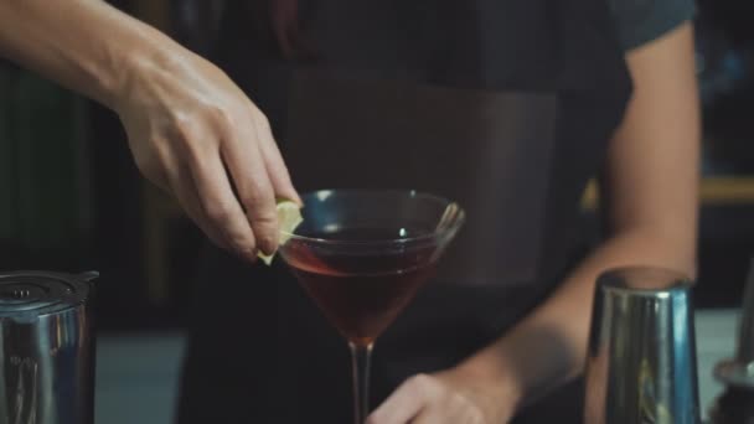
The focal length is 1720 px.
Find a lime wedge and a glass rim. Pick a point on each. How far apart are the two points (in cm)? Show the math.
Lime wedge: at (284, 225), depth: about 98.7 cm
Glass rim: at (394, 241), depth: about 100.1 cm
Gap in the image plane: about 6.4 cm
Depth gap = 100.1 - 98.7 = 1.4 cm
Total distance = sqrt(gap in the image plane^2 + depth gap^2) = sqrt(6.4^2 + 1.4^2) = 6.6 cm
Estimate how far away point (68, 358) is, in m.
0.867
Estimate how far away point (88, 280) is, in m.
0.885
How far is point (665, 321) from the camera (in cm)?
93.0
